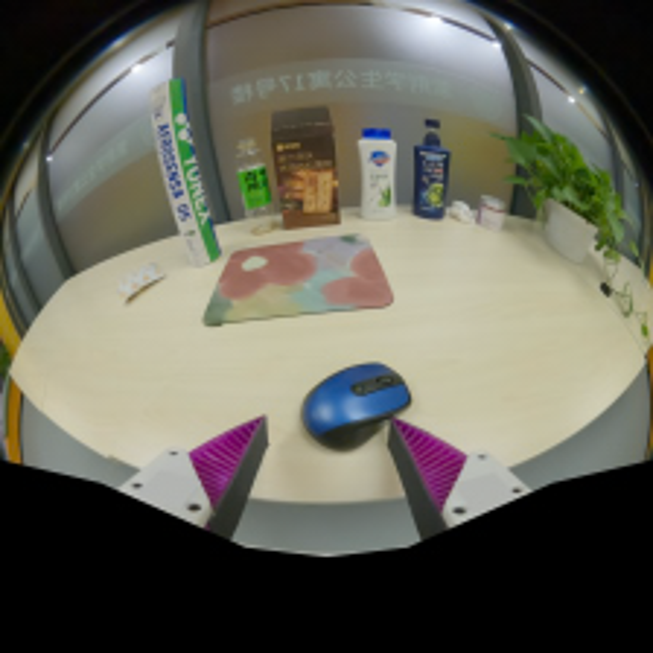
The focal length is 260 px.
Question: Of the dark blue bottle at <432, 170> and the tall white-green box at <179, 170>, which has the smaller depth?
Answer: The tall white-green box.

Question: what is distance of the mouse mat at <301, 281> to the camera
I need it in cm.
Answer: 36 cm.

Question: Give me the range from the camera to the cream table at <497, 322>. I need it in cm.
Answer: 27 cm.

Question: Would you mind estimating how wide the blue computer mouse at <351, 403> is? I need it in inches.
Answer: 2 in.

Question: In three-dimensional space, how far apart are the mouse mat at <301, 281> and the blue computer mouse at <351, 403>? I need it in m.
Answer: 0.22 m.

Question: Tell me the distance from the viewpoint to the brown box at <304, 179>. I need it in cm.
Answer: 43 cm.

